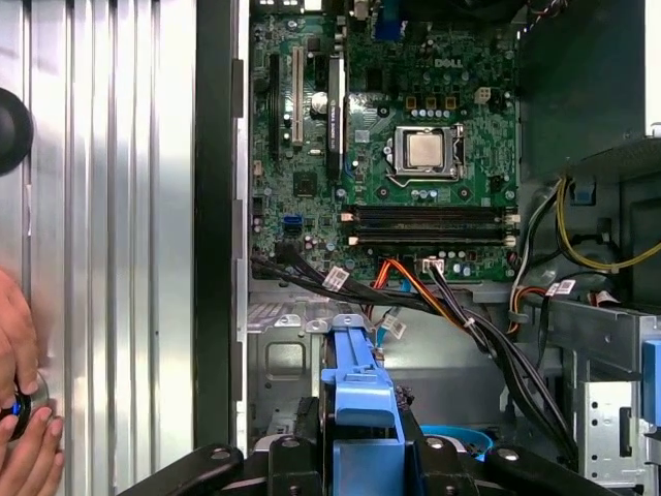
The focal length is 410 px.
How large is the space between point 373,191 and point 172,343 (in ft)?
0.77

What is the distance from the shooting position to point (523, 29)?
37.5 centimetres

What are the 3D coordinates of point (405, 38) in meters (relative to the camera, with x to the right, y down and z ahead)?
(0.069, -0.198, 0.375)

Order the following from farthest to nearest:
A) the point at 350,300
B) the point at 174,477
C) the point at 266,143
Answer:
the point at 266,143 > the point at 350,300 > the point at 174,477

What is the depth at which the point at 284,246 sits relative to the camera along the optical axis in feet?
1.08

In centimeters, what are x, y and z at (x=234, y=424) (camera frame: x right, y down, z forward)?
(-5.1, 9.1, 21.7)

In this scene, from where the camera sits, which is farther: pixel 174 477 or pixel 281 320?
pixel 281 320

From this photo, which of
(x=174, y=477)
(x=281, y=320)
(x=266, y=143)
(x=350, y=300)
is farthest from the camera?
(x=266, y=143)

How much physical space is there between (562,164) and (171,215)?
342 millimetres

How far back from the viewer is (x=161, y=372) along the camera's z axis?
1.263 ft

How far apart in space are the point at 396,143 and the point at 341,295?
0.503 feet

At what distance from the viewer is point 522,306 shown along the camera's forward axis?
35.5 cm

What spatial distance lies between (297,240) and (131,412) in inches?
9.01

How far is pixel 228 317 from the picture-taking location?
212 mm

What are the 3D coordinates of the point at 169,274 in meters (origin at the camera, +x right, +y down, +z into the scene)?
(-0.152, 0.020, 0.386)

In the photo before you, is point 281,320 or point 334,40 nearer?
point 281,320

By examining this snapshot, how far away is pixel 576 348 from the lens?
0.29m

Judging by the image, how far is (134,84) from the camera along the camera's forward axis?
385 mm

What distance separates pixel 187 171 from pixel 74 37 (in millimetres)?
165

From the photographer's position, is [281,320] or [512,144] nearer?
[281,320]

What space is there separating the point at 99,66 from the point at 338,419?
412 mm

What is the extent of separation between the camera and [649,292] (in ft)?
1.17

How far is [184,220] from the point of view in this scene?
0.39m
